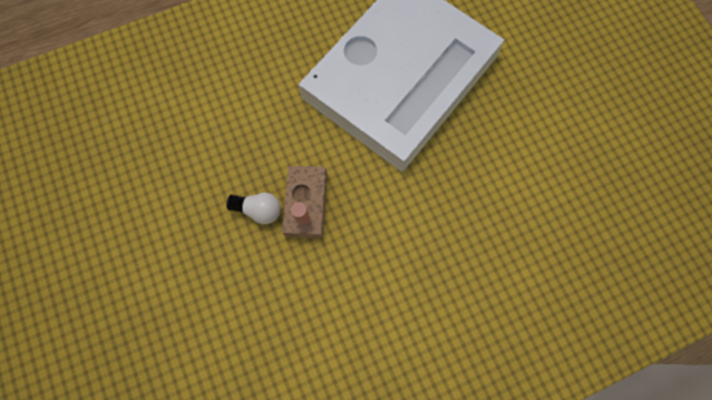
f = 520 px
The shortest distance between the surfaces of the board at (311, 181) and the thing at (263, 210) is 5 mm.
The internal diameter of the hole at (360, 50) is 36 mm.
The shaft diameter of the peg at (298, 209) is 14 mm.
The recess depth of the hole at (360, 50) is 8 mm.
